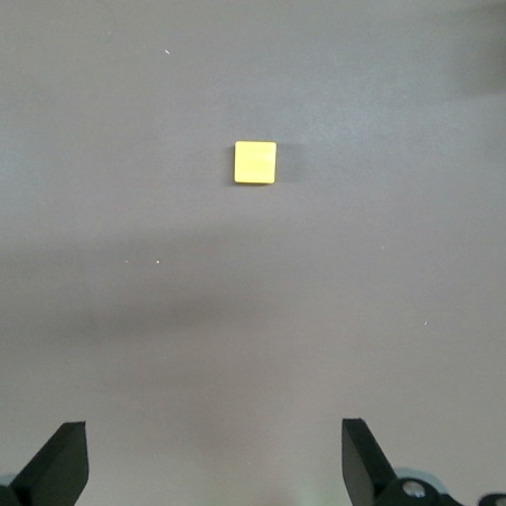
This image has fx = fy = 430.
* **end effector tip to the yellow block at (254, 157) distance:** 16.5 in
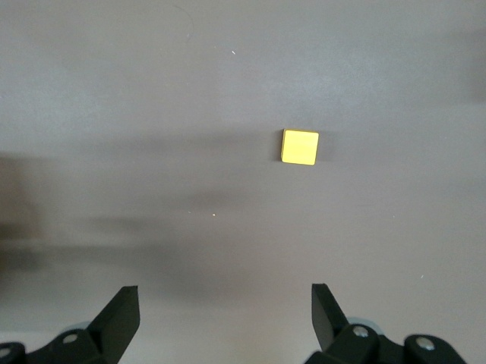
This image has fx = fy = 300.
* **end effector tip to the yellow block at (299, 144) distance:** 12.5 in
